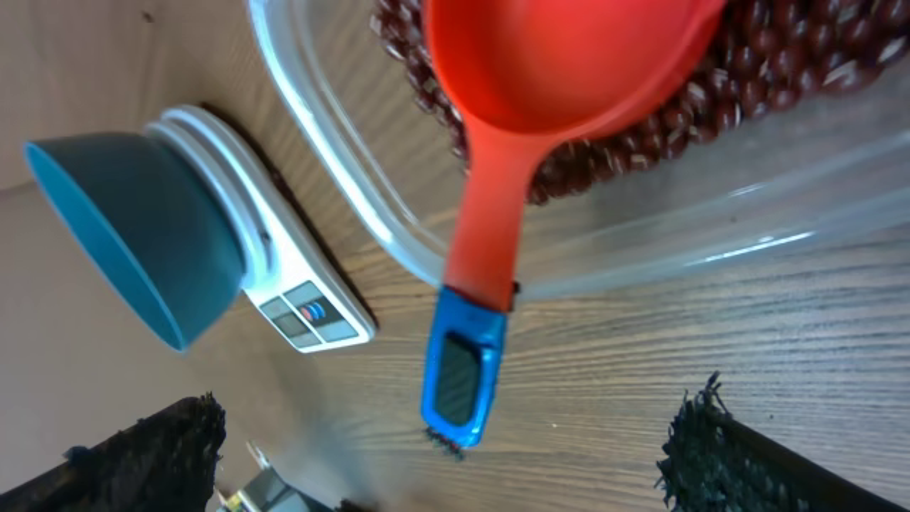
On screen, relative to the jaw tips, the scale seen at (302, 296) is higher.
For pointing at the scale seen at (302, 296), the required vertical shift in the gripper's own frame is down.
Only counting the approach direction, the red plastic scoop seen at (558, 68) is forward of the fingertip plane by 47 millimetres.
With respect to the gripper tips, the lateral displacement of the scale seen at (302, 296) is 116 millimetres left.
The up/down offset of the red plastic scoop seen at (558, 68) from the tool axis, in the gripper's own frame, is 66 millimetres up.
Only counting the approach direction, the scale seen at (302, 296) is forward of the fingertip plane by 236 millimetres.
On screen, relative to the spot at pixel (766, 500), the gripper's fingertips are higher.
